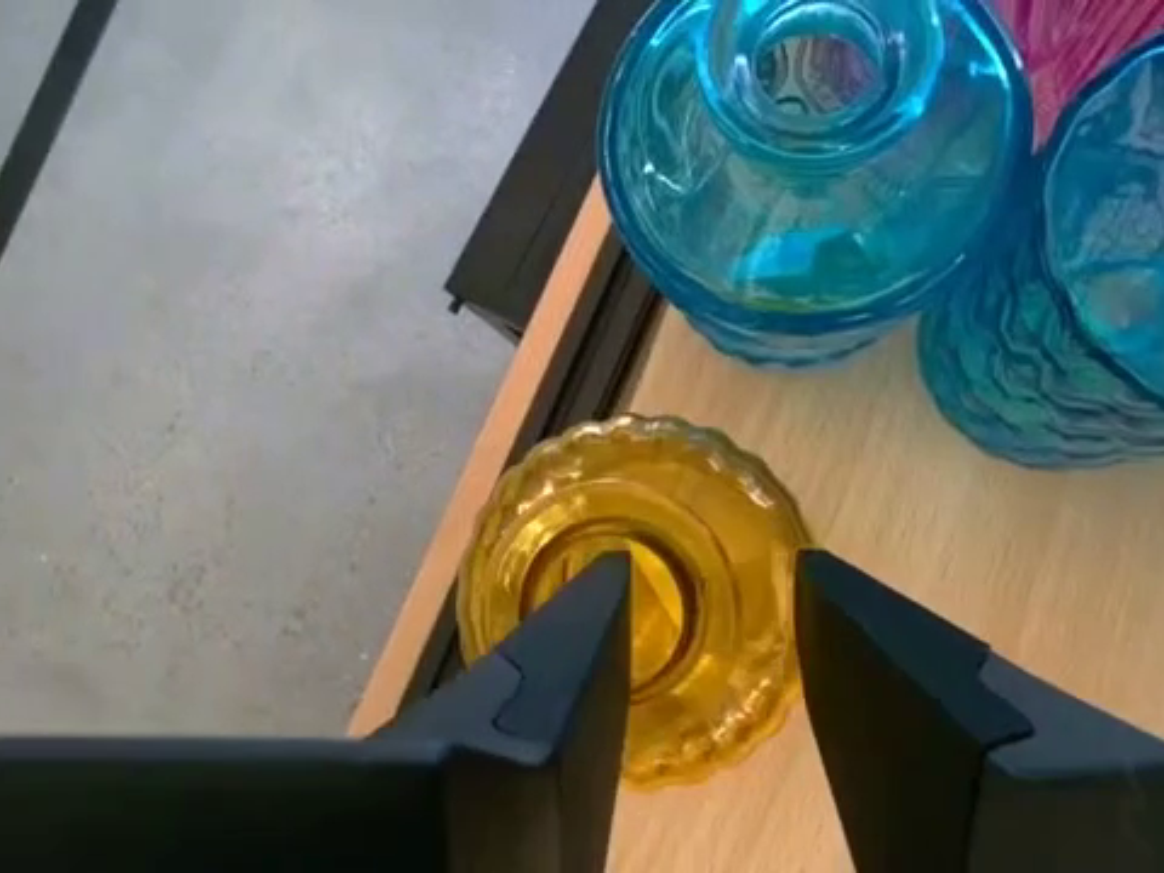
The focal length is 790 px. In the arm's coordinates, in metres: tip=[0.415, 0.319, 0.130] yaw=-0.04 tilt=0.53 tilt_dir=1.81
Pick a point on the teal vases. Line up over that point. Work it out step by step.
Teal vases: at (811, 168)
Going straight down, the gripper lands at: (710, 581)
Offset right in the image ≈ 0.016 m
Offset up in the image ≈ 0.059 m
Image right, in the arm's axes = (cos(yaw), sin(yaw)) = (cos(-0.04), sin(-0.04)) = (0.999, -0.040)
Image up, in the arm's axes = (-sin(yaw), cos(yaw)) = (0.040, 0.999)
Move = offset right × image right + offset up × image up = 0.016 × (0.999, -0.040) + 0.059 × (0.040, 0.999) = (0.018, 0.058) m
New position = tip + move = (0.415, 0.319) + (0.018, 0.058) = (0.433, 0.377) m
Distance to move = √(0.018² + 0.058²) = 0.061 m
Lined up before the move (within 0.02 m)? 0.061 ≥ 0.02, so no
